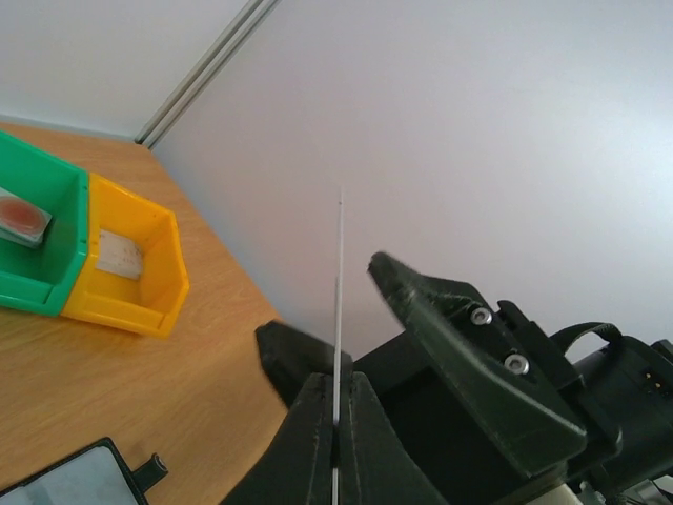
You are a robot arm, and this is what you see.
Q1. Compute the depth of the spot at pixel (400,181) in camera coordinates.
(a) 28.3 inches
(b) 16.6 inches
(c) 48.2 inches
(d) 82.1 inches
A1. a

Q2. Could you check which is nearer to the camera, the spot at pixel (67,421) or the spot at pixel (245,461)?
(a) the spot at pixel (245,461)
(b) the spot at pixel (67,421)
A2. b

Q3. Which is nearer in depth, the spot at pixel (274,134) or the spot at pixel (148,349)?
(a) the spot at pixel (148,349)
(b) the spot at pixel (274,134)
A3. a

